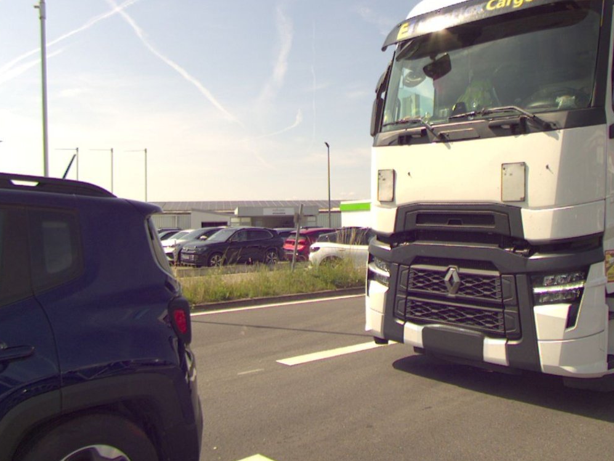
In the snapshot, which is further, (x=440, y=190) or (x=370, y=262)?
(x=370, y=262)

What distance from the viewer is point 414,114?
237 inches

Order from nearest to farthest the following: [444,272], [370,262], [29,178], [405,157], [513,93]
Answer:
1. [29,178]
2. [444,272]
3. [405,157]
4. [370,262]
5. [513,93]

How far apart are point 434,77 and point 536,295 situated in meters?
2.88

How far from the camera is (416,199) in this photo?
5807 millimetres

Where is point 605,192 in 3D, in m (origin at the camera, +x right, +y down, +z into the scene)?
(2.29, -0.28, 4.76)

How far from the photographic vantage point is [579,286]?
4.84 meters

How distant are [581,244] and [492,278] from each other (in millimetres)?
750

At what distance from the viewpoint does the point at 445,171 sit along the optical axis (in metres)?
5.54

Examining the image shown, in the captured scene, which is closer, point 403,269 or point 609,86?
point 609,86

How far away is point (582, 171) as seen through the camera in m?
4.75

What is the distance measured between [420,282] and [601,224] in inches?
64.7

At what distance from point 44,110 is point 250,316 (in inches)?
183

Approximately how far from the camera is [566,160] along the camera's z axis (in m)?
4.78

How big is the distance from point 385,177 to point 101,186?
3.62 metres

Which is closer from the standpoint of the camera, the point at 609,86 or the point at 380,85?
the point at 609,86

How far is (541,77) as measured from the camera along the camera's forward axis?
275 inches

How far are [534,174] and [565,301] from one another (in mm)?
984

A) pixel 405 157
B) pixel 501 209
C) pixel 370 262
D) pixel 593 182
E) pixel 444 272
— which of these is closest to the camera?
pixel 593 182

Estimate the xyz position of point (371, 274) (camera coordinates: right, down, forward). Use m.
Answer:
(0.66, 0.44, 6.36)

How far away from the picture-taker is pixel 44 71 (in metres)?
9.82

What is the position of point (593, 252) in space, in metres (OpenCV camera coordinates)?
(2.19, 0.16, 4.75)

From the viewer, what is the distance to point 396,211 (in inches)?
236
